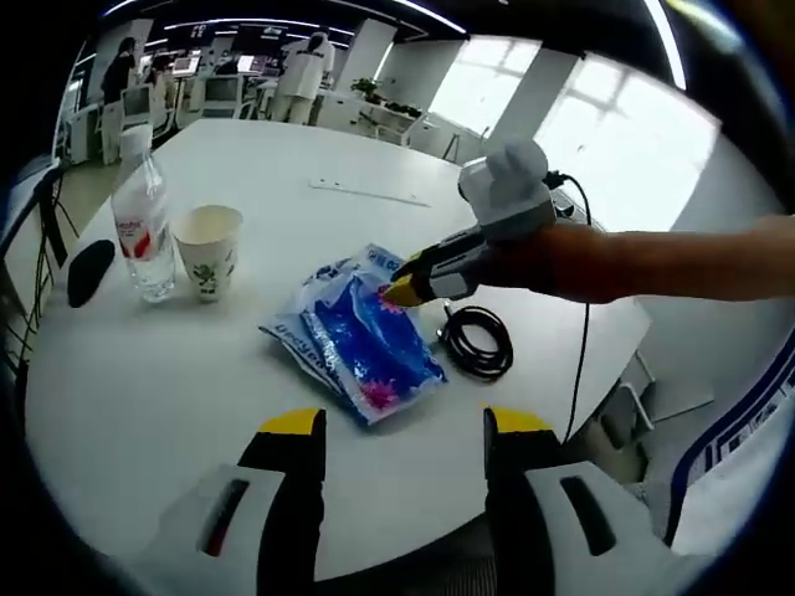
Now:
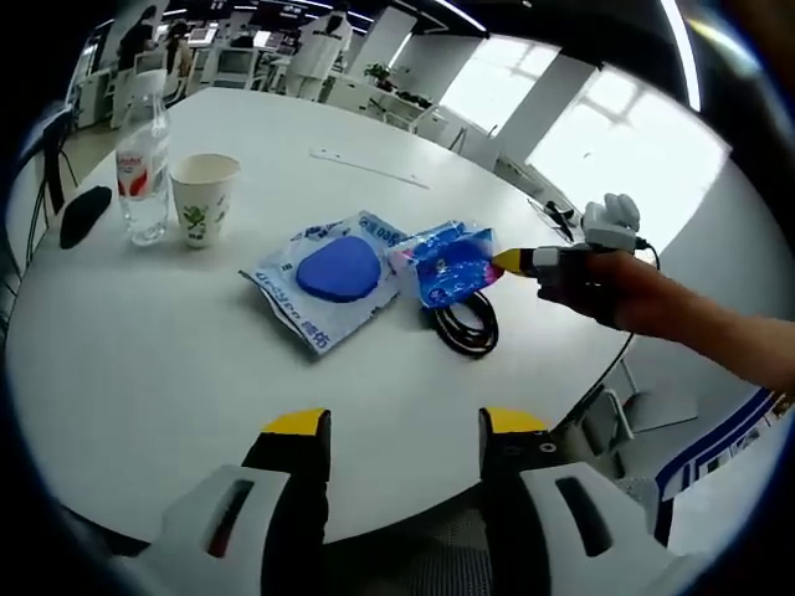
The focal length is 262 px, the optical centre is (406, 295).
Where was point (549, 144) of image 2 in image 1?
[542, 141]
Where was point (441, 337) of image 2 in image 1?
[457, 364]
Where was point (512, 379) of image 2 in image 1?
[528, 394]
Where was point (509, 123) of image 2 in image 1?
[500, 124]
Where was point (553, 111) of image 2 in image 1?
[542, 107]
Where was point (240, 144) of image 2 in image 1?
[237, 182]
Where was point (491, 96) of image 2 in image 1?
[479, 98]
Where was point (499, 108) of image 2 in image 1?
[489, 110]
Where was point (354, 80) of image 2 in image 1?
[342, 95]
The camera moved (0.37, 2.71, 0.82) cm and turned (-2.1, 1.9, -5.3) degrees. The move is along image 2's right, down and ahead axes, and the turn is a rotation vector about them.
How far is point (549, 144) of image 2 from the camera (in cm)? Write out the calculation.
Match in image 1: (542, 141)
Lens distortion: too large to triangulate
Estimated depth ≈ 223.5 cm
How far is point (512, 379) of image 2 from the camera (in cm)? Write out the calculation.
Match in image 1: (528, 394)
Lens distortion: too large to triangulate
Estimated depth ≈ 30.6 cm
